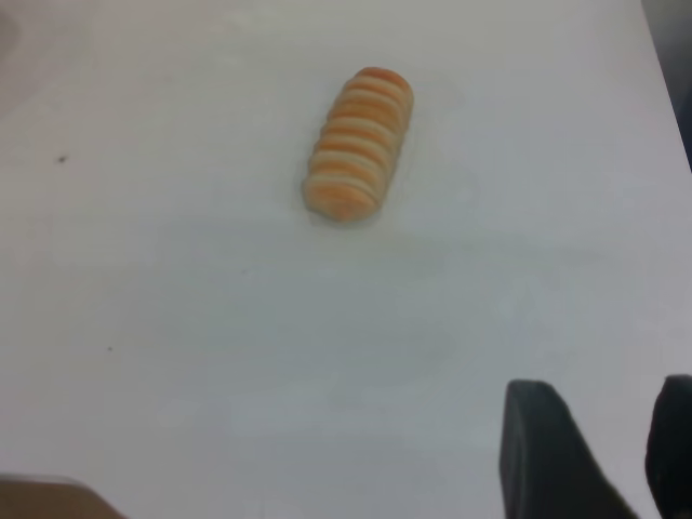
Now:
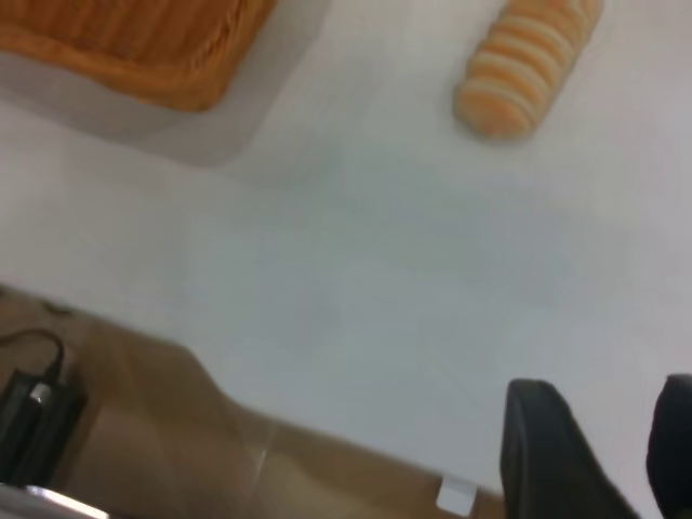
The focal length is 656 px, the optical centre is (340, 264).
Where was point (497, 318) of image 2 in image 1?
[388, 381]
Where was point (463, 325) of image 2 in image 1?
[358, 396]
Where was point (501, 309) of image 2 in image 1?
[389, 372]
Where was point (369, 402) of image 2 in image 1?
[284, 494]
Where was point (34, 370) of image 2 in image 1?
out of view
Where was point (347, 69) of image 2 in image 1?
[202, 188]
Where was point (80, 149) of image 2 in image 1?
out of view
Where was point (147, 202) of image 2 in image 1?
[21, 349]
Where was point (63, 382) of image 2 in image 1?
out of view
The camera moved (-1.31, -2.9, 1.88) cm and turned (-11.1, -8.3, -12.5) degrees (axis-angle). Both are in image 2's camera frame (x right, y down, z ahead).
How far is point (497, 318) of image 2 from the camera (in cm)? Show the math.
Match in image 1: (388, 381)
Lens distortion: small
Corrected for the turn = (388, 381) rotated by (11.1, 8.3, 12.5) degrees = (470, 272)
Disparity in y = 272 − 318 = -46 px
Pixels from centre = 272 − 264 = 8 px
Depth = (focal length × move down − pixels from centre × move ahead) / disparity = (656 × (-2.9) − 8 × 1.88) / (-46) = (-1902.4 − 15.04) / (-46) = -1917.44 / (-46) = 41.7 cm
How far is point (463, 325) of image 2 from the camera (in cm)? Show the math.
Match in image 1: (358, 396)
Lens distortion: small
Corrected for the turn = (358, 396) rotated by (11.1, 8.3, 12.5) degrees = (437, 280)
Disparity in y = 280 − 325 = -45 px
Pixels from centre = 280 − 264 = 16 px
Depth = (focal length × move down − pixels from centre × move ahead) / disparity = (656 × (-2.9) − 16 × 1.88) / (-45) = (-1902.4 − 30.08) / (-45) = -1932.48 / (-45) = 42.9 cm
